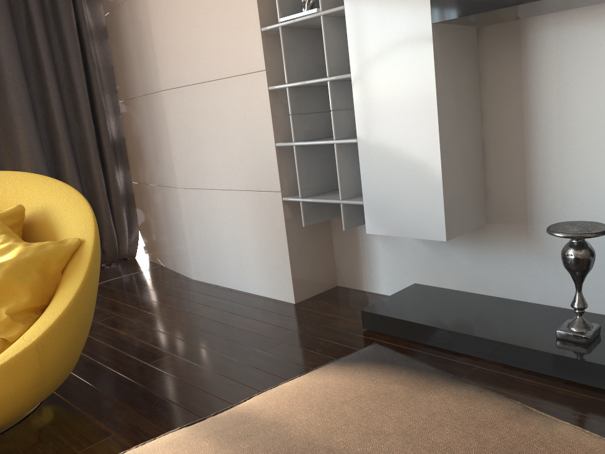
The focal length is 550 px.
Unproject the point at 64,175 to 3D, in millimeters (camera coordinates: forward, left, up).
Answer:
(4587, 1886, 416)

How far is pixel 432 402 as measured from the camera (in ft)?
4.22

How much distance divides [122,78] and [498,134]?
10.8 ft

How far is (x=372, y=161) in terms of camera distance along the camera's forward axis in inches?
105

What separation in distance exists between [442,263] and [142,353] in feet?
5.46

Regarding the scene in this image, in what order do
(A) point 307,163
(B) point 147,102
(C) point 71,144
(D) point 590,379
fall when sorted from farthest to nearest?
(C) point 71,144 > (B) point 147,102 > (A) point 307,163 > (D) point 590,379

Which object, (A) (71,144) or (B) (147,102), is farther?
(A) (71,144)

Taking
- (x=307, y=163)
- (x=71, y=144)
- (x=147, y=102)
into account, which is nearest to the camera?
(x=307, y=163)

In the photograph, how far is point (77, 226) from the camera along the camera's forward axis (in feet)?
8.31

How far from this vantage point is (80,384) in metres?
2.68

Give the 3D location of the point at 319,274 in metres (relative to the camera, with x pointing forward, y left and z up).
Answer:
(3.51, -0.11, -0.30)

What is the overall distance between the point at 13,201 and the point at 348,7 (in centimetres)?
186

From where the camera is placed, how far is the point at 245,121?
11.0 feet

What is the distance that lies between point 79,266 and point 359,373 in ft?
4.51

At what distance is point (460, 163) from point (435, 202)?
0.23m

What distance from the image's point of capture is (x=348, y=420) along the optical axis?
4.06 ft

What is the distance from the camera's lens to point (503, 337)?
2280mm

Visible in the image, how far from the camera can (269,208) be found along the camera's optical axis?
3.36 metres

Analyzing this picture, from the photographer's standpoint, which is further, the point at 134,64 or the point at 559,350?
the point at 134,64

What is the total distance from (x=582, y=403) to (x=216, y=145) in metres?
2.61

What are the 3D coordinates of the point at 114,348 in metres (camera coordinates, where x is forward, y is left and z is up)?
(3.07, 1.00, -0.65)

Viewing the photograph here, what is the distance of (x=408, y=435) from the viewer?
3.76 ft

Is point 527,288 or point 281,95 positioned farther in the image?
point 281,95
